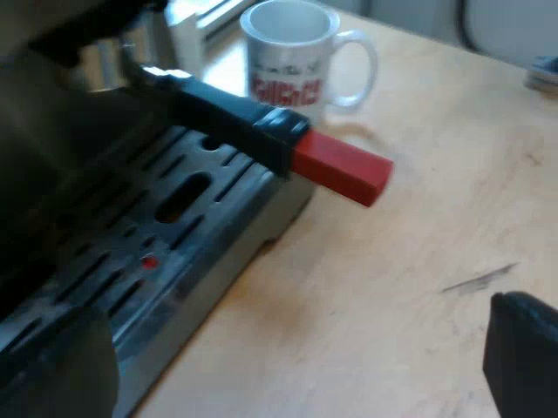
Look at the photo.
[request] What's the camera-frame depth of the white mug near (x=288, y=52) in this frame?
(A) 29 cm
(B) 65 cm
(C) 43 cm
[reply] (C) 43 cm
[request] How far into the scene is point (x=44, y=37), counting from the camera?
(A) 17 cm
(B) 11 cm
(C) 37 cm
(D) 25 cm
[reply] (D) 25 cm
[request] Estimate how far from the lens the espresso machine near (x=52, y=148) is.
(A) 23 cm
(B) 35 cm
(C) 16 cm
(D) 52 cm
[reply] (B) 35 cm
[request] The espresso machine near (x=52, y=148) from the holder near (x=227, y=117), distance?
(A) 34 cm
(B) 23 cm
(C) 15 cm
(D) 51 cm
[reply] (C) 15 cm
